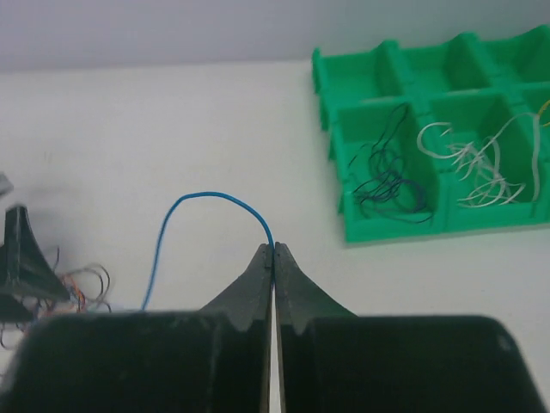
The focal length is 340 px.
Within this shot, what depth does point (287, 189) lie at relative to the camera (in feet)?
1.59

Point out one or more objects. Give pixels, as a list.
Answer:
- blue cable (215, 194)

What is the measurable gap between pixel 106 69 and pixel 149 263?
0.46m

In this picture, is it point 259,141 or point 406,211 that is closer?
point 406,211

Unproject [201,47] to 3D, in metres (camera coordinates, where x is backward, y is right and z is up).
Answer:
(-0.623, -0.139, 0.305)

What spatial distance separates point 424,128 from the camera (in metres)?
0.42

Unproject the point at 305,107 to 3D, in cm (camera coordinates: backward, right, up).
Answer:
(-56.5, 5.0, 17.4)

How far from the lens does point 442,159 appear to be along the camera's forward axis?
1.292ft

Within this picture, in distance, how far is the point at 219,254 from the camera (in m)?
0.44

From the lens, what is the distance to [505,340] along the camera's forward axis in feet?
0.11

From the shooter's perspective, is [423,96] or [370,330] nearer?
[370,330]

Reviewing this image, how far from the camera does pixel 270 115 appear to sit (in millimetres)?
562

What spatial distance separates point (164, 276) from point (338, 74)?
43.9 centimetres

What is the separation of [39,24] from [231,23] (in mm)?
353

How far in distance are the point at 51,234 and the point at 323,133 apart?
429mm

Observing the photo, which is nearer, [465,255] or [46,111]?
[465,255]

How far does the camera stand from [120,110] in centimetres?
60.0

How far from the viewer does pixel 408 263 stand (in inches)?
16.25
